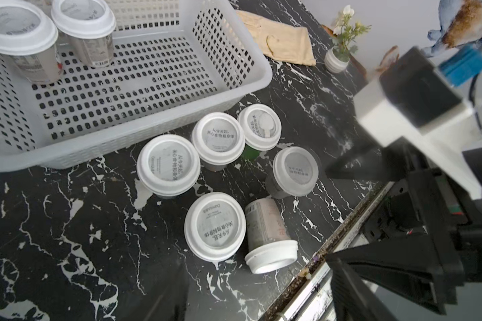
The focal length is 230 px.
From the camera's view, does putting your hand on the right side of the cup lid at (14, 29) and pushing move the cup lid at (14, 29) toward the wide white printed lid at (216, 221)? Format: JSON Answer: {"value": "no"}
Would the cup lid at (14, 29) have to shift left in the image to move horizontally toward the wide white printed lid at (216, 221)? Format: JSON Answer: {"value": "no"}
